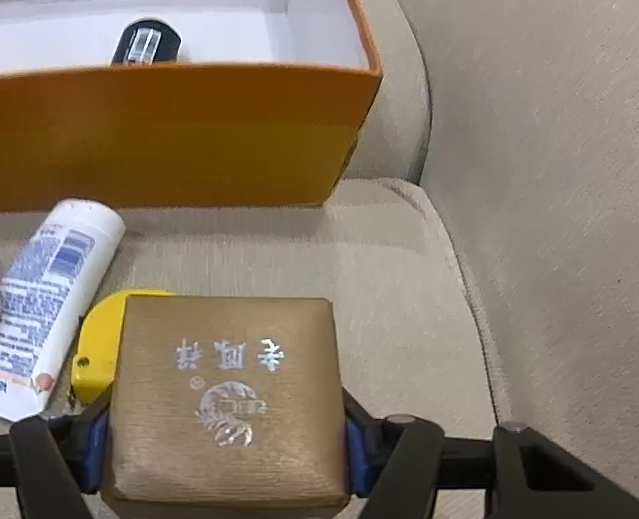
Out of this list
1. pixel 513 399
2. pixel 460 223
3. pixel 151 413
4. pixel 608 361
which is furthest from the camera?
pixel 460 223

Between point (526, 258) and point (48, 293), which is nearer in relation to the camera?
point (48, 293)

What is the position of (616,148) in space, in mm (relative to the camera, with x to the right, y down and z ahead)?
(149, -54, 222)

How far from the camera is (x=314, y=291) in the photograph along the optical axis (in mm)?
274

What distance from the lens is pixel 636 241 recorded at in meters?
0.202

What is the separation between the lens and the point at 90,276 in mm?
219

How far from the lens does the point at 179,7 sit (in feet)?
1.220

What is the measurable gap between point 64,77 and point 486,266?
0.250 meters

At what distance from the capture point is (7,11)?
33.8cm

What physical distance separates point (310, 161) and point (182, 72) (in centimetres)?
9.4

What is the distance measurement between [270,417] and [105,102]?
16.8 centimetres

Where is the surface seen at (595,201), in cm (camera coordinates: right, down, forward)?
(13.8, -2.9, 23.0)

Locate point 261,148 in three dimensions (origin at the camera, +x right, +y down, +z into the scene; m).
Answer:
(-0.029, -0.057, 0.261)

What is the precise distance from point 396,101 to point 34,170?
0.904 ft

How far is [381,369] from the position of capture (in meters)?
0.250

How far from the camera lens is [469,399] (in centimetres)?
25.9

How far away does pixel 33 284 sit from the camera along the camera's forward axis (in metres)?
0.207

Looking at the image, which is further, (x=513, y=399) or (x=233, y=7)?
(x=233, y=7)

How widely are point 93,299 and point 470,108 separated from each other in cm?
27.7

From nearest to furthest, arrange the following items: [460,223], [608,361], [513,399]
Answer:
1. [608,361]
2. [513,399]
3. [460,223]

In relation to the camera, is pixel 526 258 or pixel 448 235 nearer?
pixel 526 258

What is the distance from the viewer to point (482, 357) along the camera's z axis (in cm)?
28.6

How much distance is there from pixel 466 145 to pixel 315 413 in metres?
0.285
